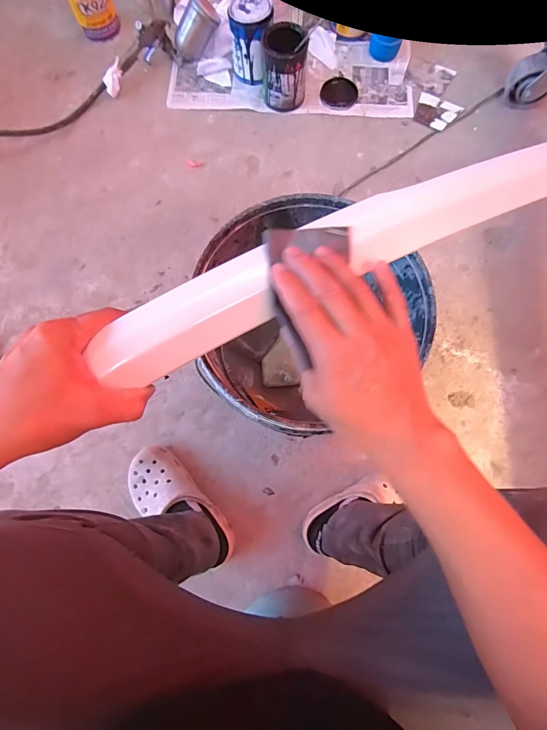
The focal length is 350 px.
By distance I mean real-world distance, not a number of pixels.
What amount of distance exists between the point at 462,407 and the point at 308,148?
696 mm

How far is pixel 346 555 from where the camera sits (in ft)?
1.747

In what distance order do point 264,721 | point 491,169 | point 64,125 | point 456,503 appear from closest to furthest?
point 456,503 < point 264,721 < point 491,169 < point 64,125

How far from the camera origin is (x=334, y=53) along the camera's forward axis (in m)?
0.920

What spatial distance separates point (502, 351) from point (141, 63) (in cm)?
113.7

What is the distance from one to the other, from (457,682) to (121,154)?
3.650ft

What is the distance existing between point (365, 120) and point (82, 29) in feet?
2.583

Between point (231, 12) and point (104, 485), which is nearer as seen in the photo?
point (104, 485)

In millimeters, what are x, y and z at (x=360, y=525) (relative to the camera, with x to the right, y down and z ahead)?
(124, 229, 506)

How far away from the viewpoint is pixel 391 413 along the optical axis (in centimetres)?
24.1

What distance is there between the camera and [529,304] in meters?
0.766

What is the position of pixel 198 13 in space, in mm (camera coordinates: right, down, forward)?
(-176, -830, 837)

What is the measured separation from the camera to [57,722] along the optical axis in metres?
0.262

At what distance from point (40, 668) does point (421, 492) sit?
0.307m

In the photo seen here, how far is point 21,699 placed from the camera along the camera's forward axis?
257mm

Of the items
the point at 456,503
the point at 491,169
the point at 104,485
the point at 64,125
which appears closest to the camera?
the point at 456,503

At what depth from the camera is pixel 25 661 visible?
25.9cm

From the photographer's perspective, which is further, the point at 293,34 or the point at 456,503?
the point at 293,34

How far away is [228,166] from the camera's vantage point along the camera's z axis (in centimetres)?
86.4

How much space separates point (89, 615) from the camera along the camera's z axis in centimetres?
28.9

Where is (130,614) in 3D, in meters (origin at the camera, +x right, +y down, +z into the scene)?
(-0.123, 0.215, 0.306)

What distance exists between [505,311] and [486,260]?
0.125 m
